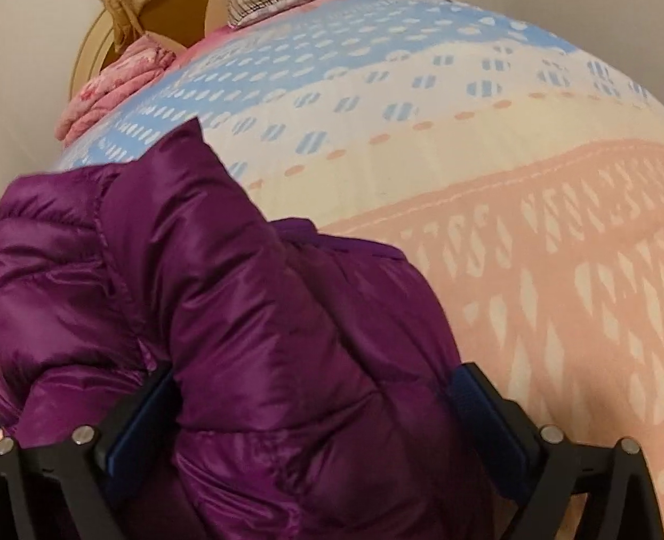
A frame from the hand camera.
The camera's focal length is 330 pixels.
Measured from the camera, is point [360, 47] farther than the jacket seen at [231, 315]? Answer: yes
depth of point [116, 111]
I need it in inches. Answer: 33.9
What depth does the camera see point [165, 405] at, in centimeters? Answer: 8.4
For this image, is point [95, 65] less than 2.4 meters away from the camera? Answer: yes
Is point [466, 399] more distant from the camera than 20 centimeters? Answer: no
